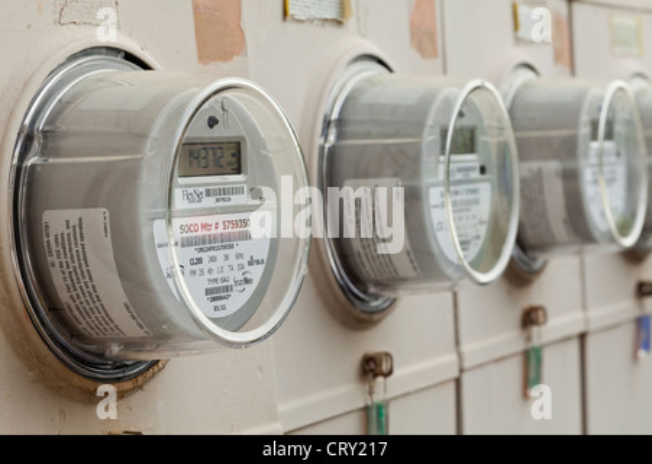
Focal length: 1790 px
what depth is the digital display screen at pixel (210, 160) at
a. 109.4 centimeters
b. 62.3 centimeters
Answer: a
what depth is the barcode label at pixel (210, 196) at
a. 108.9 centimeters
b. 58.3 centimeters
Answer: a
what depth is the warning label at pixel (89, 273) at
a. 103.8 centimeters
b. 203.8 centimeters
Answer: a
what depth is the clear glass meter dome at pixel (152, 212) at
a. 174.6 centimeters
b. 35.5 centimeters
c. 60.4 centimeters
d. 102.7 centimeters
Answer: d
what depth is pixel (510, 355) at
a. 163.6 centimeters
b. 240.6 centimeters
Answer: a
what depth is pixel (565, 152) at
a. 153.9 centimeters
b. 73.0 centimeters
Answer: a
